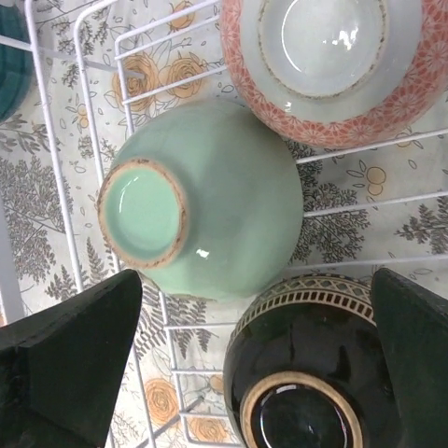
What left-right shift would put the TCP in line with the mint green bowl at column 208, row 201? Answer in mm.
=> left: 21 mm
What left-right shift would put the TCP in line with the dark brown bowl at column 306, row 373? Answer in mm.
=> right: 21 mm
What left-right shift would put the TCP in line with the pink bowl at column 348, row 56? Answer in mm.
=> right: 34 mm
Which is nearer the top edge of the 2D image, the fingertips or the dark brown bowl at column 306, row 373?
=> the fingertips
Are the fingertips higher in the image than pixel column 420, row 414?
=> yes
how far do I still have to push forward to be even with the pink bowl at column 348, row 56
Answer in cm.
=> 6.2 cm
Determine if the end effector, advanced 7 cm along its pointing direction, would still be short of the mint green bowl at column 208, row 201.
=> no
